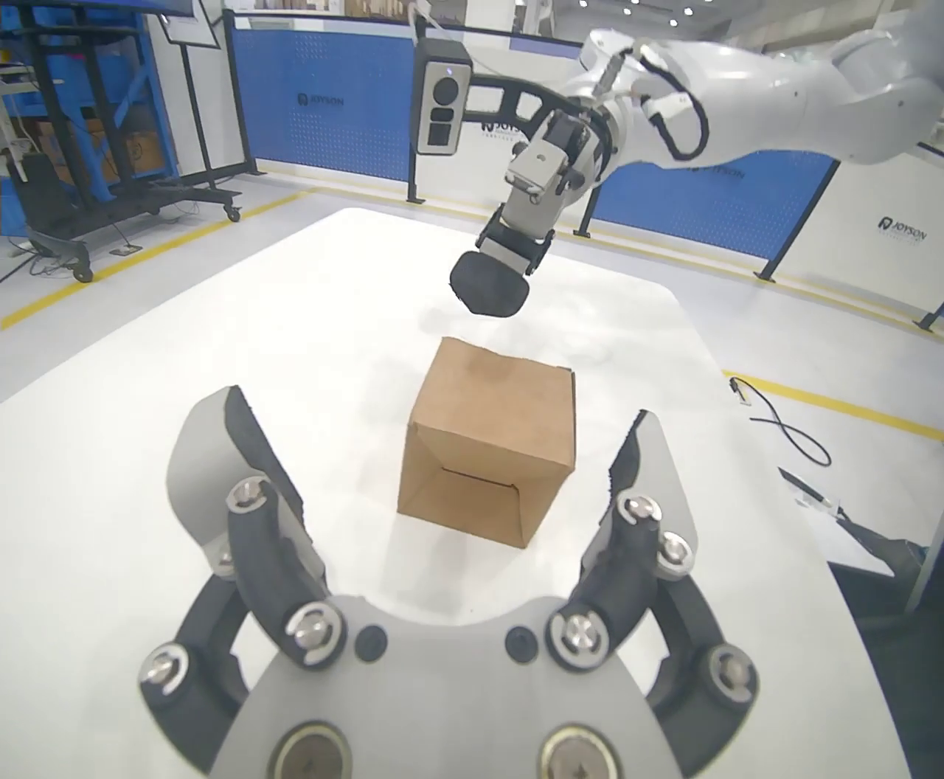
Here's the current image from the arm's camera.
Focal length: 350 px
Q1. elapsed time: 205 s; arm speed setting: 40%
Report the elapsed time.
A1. 205 s

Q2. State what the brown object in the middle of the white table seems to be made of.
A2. It seems to be made of cardboard.

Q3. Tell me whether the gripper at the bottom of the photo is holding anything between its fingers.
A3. No, it isn't.

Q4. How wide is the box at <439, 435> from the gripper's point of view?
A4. approx. 7.8 cm

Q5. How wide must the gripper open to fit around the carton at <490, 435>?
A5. approx. 7.8 cm

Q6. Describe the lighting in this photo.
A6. The scene is brightly and fairly evenly lit, with indoor lights visible overhead.

